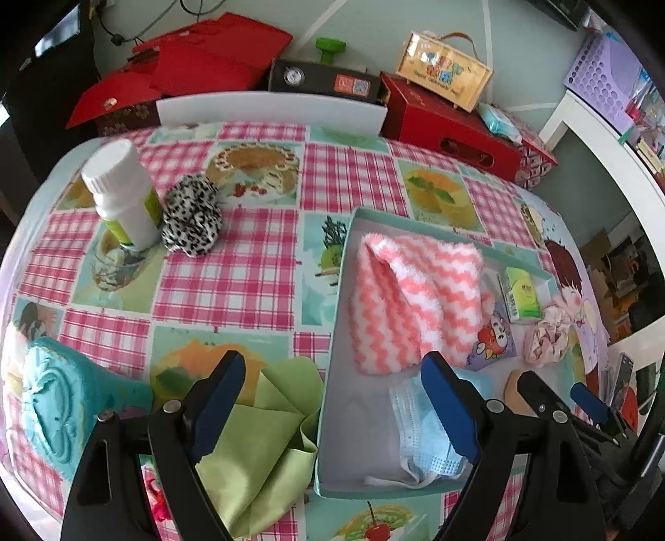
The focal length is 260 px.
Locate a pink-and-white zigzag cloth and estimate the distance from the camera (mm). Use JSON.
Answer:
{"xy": [412, 300], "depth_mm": 181}

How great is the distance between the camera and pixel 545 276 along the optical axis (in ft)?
0.837

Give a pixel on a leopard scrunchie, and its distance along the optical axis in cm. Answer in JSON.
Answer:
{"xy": [191, 221], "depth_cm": 19.7}

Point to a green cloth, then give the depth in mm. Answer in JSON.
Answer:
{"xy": [266, 441], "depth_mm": 133}

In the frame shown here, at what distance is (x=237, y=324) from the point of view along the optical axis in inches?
7.43

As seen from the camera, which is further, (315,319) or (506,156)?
(506,156)

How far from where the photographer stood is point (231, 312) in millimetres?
192

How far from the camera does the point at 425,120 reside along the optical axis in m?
0.385

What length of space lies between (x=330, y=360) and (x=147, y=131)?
1.420ft

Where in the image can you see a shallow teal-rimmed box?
(333,333)

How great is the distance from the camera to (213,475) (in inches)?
4.58

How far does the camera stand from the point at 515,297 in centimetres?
22.7

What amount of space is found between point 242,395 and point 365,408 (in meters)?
0.092

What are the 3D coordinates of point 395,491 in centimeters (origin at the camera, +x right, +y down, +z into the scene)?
(4.3, 13.8, 12.7)

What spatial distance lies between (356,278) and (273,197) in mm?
128

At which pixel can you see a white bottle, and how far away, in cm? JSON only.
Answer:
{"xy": [125, 196], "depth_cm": 14.3}

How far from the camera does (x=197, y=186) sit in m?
0.199

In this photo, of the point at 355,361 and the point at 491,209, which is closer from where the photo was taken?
the point at 355,361

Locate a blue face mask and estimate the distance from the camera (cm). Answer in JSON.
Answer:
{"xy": [420, 433], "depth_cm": 14.6}

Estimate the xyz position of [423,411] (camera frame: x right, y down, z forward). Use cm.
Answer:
(6.2, 8.4, 14.9)

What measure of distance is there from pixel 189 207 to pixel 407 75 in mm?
574

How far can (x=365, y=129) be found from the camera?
0.372 m

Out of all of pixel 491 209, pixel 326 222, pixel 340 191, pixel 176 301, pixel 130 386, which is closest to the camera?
pixel 130 386
